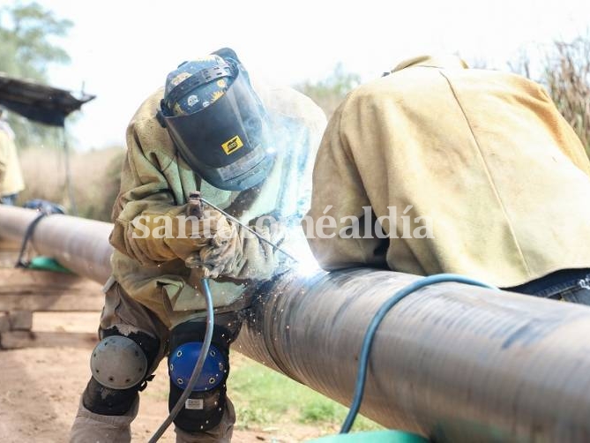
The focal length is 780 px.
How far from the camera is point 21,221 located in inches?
306

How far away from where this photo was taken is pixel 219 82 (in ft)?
9.39

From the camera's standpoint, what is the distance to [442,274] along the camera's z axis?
2.13 metres

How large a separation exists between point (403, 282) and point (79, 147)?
93.0 ft

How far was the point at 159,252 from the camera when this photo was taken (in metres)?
2.87

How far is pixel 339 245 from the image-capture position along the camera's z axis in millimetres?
2510

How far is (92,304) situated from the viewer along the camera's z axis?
6982 millimetres

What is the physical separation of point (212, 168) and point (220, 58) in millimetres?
438

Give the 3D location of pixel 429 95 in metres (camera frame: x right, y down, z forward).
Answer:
(0.42, -0.39, 2.45)

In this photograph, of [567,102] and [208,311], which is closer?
[208,311]

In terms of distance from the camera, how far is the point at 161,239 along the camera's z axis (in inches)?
110

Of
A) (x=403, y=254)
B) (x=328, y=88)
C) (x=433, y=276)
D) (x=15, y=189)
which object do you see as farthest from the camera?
(x=328, y=88)

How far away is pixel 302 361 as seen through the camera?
97.3 inches

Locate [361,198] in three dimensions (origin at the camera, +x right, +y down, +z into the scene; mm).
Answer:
(214, -76, 2541)

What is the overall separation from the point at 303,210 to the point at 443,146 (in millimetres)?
1018

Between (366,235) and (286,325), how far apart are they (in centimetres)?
41

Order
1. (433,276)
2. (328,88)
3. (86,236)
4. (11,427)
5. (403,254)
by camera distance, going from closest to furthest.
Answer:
1. (433,276)
2. (403,254)
3. (11,427)
4. (86,236)
5. (328,88)

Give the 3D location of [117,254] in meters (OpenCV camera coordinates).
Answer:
(-0.75, 0.14, 3.30)

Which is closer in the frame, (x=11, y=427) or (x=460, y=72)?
(x=460, y=72)

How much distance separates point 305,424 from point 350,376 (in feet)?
8.74

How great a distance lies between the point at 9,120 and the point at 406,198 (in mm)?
28871

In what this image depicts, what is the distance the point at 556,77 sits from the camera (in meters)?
5.32
